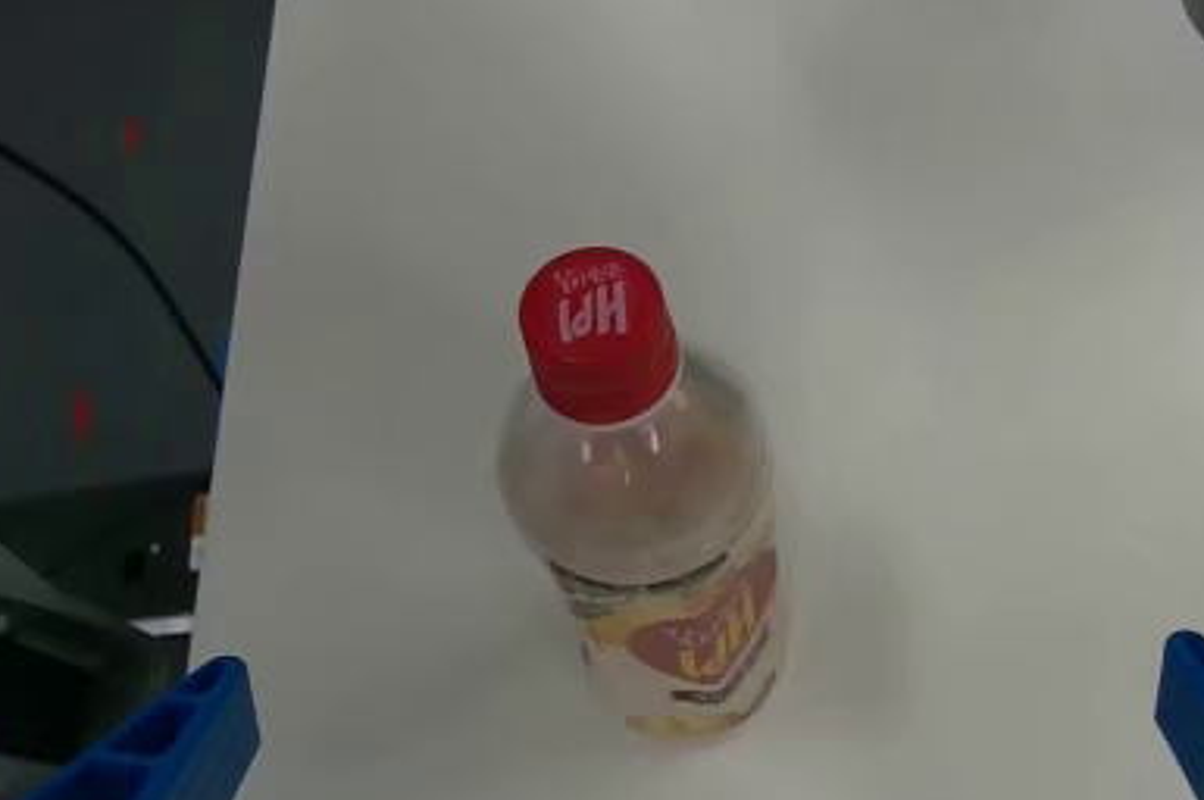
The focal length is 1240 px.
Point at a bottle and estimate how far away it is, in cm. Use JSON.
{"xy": [664, 535], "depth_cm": 28.0}
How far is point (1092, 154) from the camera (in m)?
0.535
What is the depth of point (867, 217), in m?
0.524
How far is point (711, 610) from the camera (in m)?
0.317
